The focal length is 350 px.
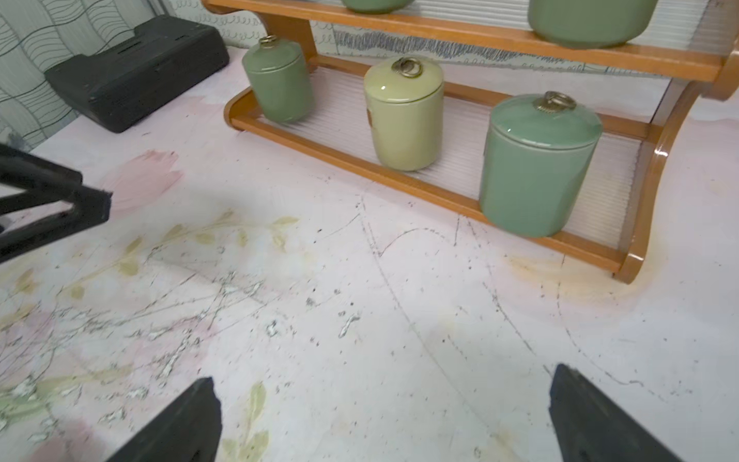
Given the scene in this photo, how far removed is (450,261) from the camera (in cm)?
32.0

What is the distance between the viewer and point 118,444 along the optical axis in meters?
0.278

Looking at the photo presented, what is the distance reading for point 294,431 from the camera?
0.262m

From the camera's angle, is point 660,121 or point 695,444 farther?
point 660,121

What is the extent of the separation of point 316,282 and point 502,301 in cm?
16.4

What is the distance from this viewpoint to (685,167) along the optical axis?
0.337 metres

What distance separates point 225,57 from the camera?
2.017ft

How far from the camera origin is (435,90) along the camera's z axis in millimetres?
311

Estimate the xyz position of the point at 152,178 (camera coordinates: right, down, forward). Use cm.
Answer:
(-28.3, -6.6, 46.1)

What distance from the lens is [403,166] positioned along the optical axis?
14.41 inches

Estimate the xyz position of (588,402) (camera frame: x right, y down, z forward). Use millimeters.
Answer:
(49, 35, 80)

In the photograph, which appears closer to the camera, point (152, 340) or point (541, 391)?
point (541, 391)

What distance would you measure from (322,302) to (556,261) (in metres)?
0.209

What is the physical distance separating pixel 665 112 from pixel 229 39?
2.432 ft

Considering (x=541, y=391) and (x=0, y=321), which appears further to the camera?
(x=0, y=321)

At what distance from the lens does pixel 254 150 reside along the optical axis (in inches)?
18.25

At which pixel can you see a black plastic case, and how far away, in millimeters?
(134, 63), 530 millimeters

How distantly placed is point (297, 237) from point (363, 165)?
3.97 inches
